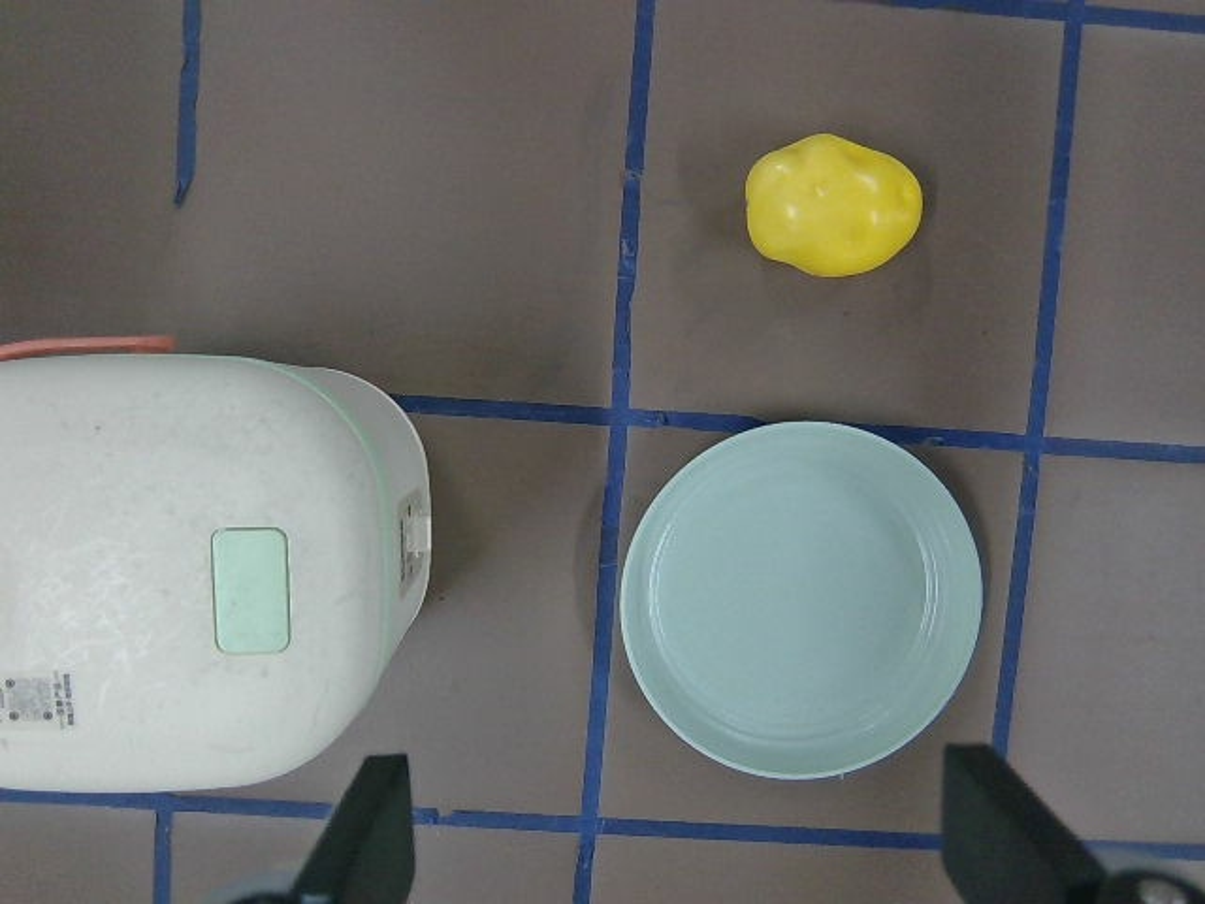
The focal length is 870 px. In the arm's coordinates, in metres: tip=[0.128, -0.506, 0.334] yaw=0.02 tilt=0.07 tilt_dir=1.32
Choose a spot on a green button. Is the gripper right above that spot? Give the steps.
Green button: at (249, 554)
Spot straight below the gripper: (619, 538)
Error right in the image ~ -0.136 m
Error up in the image ~ 0.021 m
Image right, in the arm's axes = (cos(yaw), sin(yaw)) = (cos(0.02), sin(0.02)) = (1.000, 0.020)
Image up, in the arm's axes = (-sin(yaw), cos(yaw)) = (-0.020, 1.000)
Move = error right * image right + error up * image up = -0.136 * (1.000, 0.020) + 0.021 * (-0.020, 1.000) = (-0.136, 0.018) m
Target = tip + move = (0.128, -0.506) + (-0.136, 0.018) = (-0.008, -0.488) m
Distance to move = sqrt((-0.136)**2 + 0.018**2) = 0.137 m
Lined up (within 0.02 m)? 0.137 >= 0.02, so no
